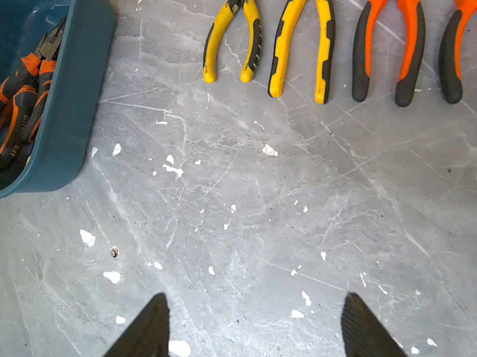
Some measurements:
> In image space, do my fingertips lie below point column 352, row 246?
Yes.
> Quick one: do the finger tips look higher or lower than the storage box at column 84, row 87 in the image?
Lower.
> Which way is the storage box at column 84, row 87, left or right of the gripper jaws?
Left.
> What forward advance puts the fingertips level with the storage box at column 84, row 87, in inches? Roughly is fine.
9 inches.
